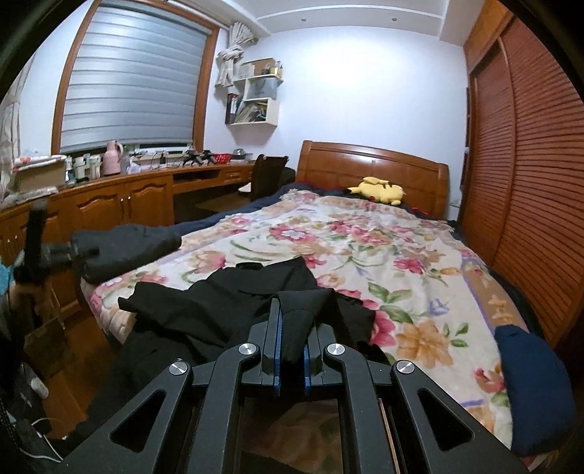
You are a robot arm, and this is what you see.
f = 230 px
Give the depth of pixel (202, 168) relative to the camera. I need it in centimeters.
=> Roughly 156.1 cm from the viewpoint.
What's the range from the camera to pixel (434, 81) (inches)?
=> It's 52.3 in away.
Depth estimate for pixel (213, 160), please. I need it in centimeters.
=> Around 182.3 cm.
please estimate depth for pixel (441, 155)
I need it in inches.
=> It's about 61.2 in away.
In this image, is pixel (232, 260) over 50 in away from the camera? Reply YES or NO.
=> NO
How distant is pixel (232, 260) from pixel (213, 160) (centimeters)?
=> ~146.5 cm
